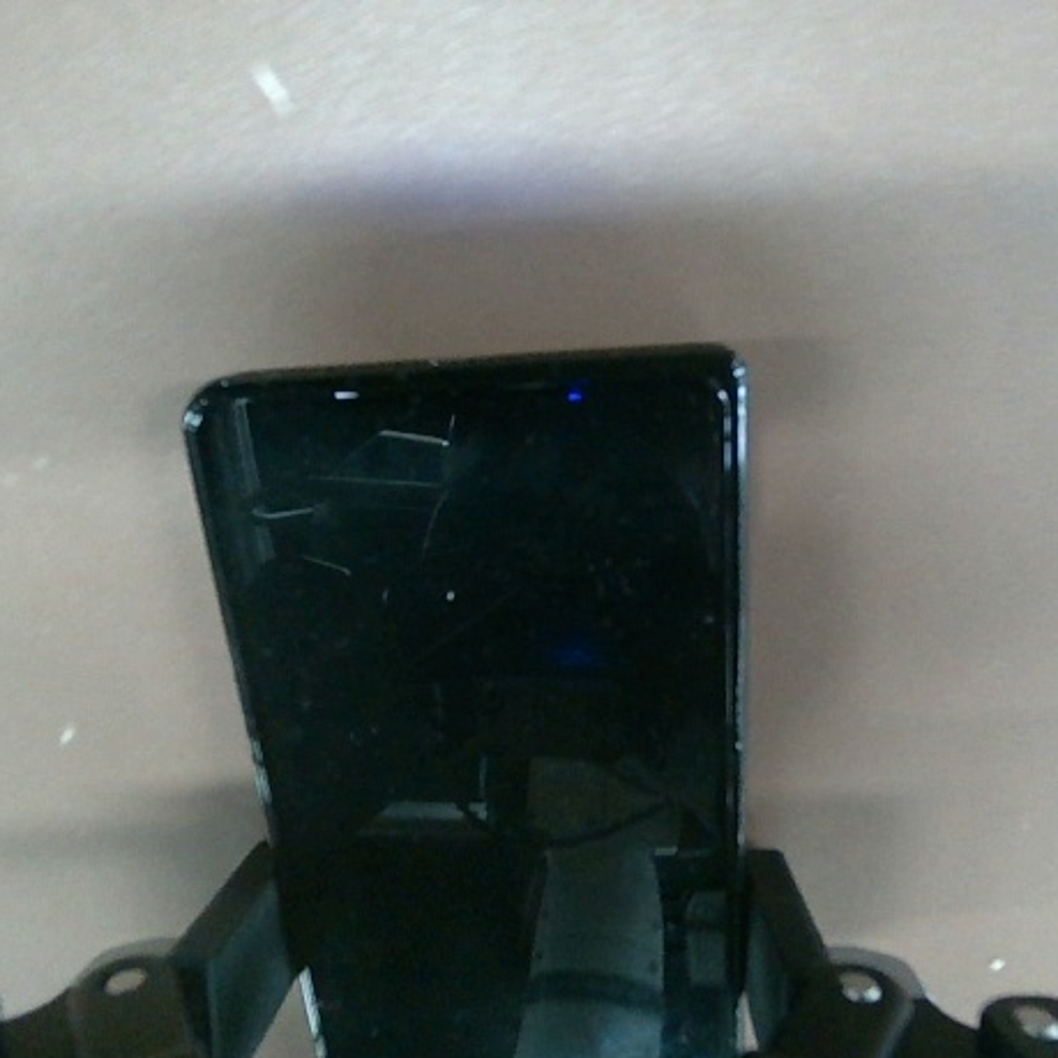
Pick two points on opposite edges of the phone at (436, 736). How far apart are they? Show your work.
Actual size ~ 6.5 cm
Opposite edges: (255, 746), (741, 721)
Size in pixels = sqrt((741 - 255)**2 + (746 - 721)**2) = 487 px
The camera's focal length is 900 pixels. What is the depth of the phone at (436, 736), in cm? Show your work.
Depth = focal length * actual size / size in pixels = 900 * 6.5 / 487 = 12.0 cm
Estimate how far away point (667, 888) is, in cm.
12.5
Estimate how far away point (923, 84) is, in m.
0.107
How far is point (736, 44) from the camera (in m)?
0.105
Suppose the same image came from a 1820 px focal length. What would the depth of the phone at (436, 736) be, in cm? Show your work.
Depth = focal length * actual size / size in pixels = 1820 * 6.5 / 487 = 24.3 cm
